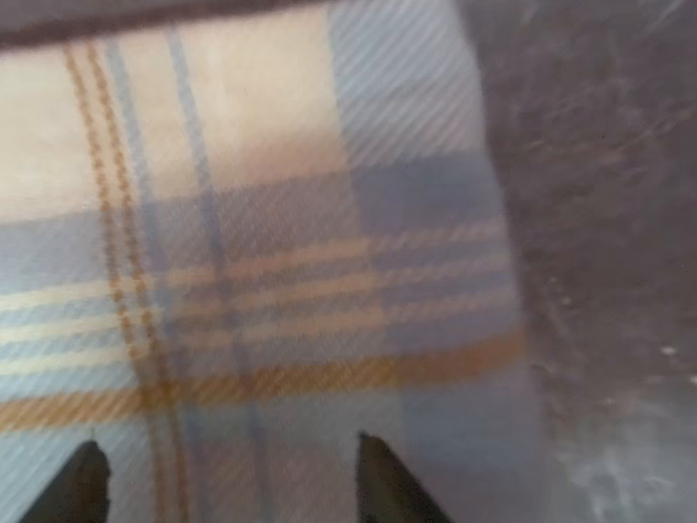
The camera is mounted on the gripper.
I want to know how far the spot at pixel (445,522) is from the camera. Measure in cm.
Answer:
That's 8.1 cm.
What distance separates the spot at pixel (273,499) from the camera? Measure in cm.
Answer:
It's 11.7 cm away.
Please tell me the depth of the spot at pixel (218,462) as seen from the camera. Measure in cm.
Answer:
Around 11.4 cm.
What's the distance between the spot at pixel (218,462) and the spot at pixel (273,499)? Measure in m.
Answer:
That's roughly 0.016 m.
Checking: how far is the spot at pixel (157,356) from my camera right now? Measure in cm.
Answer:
Its depth is about 10.8 cm.
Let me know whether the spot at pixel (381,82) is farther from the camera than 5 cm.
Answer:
yes
